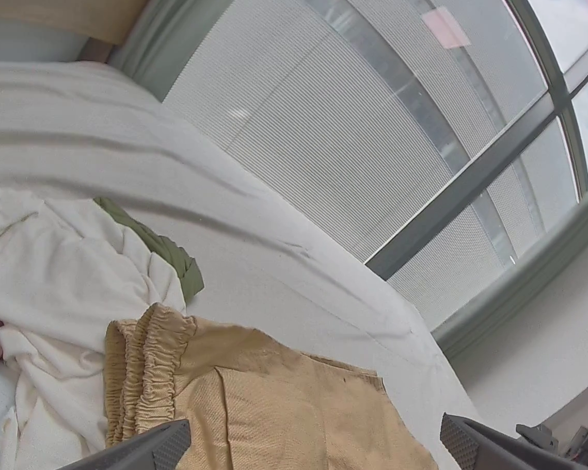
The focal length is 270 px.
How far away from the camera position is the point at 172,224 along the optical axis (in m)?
0.40

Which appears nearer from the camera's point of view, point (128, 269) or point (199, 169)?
point (128, 269)

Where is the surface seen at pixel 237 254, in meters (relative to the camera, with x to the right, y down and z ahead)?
(-0.100, 0.033, 0.472)

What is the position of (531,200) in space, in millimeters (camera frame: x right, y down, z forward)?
(1424, -275, 1286)

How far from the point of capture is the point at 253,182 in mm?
978

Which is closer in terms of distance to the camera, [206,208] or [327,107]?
[206,208]

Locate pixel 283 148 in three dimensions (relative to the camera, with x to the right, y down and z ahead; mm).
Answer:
(-49, -383, 1183)

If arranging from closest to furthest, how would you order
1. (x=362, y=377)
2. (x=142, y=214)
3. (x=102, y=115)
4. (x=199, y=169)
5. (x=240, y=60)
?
(x=142, y=214) → (x=362, y=377) → (x=102, y=115) → (x=199, y=169) → (x=240, y=60)

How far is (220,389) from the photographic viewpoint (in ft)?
0.59

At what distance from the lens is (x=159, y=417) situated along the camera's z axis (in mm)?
122

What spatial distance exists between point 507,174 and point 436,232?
21.14 inches

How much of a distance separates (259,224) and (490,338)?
1.95 metres

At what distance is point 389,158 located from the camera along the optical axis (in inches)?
49.55

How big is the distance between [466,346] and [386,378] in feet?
5.28

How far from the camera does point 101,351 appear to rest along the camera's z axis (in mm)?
145

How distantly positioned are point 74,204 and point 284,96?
1.03 meters

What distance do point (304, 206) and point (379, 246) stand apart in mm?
498

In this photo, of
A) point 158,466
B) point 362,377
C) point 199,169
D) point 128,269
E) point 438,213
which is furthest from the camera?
point 438,213

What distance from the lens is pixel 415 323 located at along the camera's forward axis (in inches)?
45.84

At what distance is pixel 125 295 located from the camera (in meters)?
0.19

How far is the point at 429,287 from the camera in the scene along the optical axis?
4.881 ft

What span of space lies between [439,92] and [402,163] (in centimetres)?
39.7

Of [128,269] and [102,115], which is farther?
[102,115]
